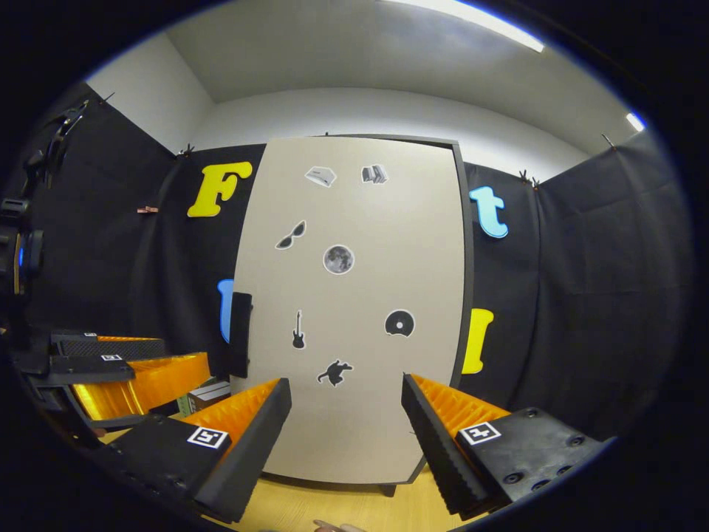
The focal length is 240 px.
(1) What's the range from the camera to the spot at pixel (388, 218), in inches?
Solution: 12.9 inches.
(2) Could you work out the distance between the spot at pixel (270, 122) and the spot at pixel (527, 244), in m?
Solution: 1.469 meters.
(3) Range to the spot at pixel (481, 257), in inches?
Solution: 32.9 inches.
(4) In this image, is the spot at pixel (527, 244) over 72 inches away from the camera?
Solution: No.
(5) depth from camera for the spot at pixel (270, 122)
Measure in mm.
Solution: 1025 millimeters.
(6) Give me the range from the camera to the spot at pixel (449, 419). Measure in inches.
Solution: 3.3 inches.
